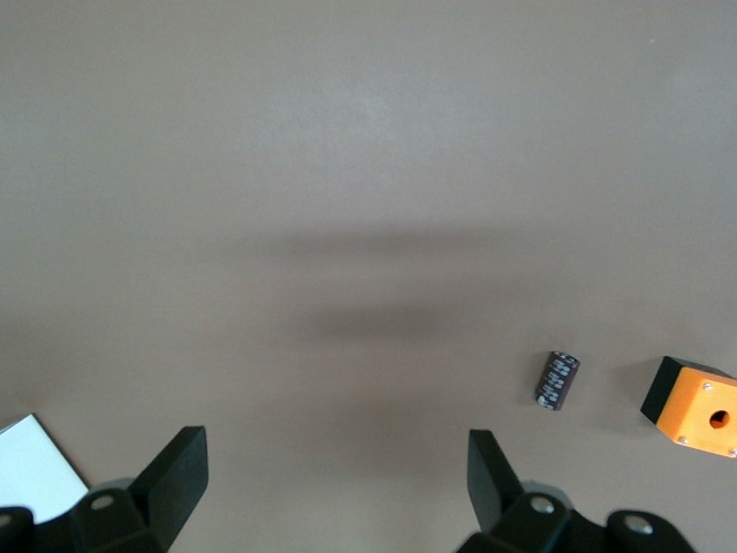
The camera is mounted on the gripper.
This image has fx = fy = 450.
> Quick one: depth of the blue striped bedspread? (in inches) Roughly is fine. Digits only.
no blue striped bedspread visible
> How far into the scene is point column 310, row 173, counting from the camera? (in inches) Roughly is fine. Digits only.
19
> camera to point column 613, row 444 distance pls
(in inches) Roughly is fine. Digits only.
21
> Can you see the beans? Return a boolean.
false
